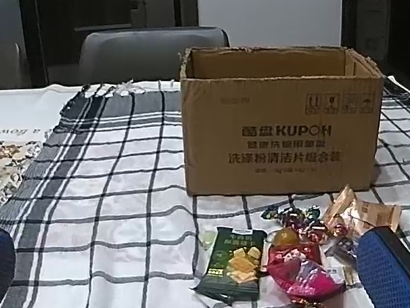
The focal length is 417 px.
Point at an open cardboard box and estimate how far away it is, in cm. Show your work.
Location: (282, 117)
Opposite edges: (181, 123), (380, 119)
Size in pixels = sqrt((380 - 181)**2 + (123 - 119)**2) = 199 px
Actual size ~ 23.2 cm
Depth = focal length * actual size / size in pixels = 417 * 23.2 / 199 = 48.6 cm
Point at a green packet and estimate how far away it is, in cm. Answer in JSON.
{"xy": [232, 262], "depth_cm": 36.7}
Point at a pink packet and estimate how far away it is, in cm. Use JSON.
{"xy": [302, 277], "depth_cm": 32.3}
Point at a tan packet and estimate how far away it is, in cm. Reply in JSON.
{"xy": [366, 213], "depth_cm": 39.8}
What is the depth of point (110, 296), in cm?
35.7
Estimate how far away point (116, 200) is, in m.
0.51
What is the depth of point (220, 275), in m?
0.36
